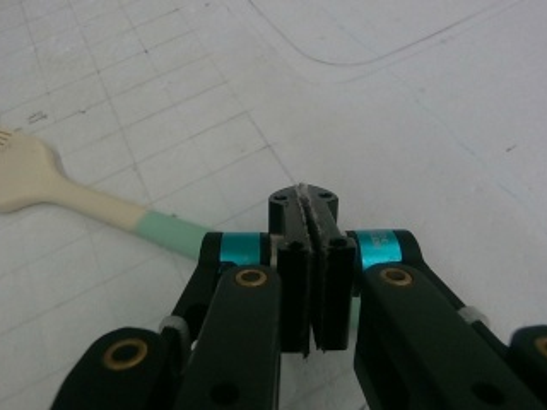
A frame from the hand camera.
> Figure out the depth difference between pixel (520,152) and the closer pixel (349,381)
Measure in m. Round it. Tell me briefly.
My estimate is 0.03 meters.
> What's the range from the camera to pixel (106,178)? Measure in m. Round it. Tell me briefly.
Estimated at 0.14 meters.
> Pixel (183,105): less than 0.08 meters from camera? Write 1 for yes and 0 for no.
0
